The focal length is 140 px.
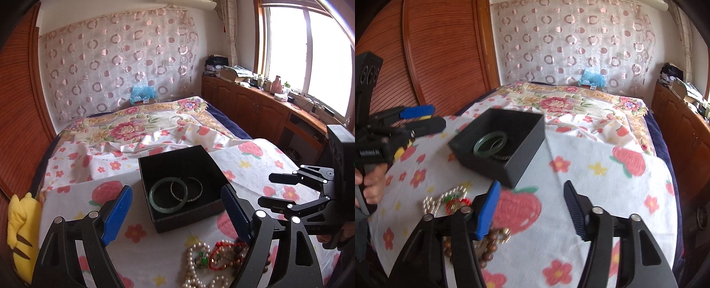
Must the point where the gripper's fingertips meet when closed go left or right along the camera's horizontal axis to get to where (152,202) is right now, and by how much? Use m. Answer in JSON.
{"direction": "left", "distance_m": 0.042}

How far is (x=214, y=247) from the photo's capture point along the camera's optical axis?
166 millimetres

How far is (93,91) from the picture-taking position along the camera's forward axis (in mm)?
1499

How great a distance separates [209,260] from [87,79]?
6.797ft

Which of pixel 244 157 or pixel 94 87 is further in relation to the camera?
pixel 94 87

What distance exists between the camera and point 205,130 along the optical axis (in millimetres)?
798

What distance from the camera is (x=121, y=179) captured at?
27.4 cm

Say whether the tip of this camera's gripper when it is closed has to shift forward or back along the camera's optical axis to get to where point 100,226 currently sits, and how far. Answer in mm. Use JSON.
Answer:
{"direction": "back", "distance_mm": 65}

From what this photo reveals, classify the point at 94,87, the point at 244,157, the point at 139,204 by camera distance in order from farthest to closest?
the point at 94,87, the point at 244,157, the point at 139,204

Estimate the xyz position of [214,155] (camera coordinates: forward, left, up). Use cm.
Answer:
(33.4, -9.2, -1.3)

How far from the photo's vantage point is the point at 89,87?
1.435 meters

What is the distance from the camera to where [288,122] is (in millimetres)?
929

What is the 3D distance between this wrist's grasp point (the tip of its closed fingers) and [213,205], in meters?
0.081

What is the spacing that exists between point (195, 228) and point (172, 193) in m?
0.075

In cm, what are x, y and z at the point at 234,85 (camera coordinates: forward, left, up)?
(144.1, -70.2, 80.7)

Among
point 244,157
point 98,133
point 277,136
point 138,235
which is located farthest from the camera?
point 277,136

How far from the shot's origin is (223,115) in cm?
114.7

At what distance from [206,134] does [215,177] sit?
57.4 cm

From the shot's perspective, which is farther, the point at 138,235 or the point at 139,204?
the point at 139,204

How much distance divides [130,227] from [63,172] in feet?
2.097

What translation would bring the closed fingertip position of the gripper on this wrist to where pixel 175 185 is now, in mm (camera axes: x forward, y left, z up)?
(119, 3, -31)

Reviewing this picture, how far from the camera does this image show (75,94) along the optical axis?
138.6 cm

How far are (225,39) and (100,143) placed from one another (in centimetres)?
229.0

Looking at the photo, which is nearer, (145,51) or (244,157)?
(244,157)

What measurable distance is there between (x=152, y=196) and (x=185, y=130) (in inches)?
26.25

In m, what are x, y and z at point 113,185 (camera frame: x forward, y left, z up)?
(0.259, 0.134, -0.073)

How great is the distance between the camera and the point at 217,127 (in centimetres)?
98.8
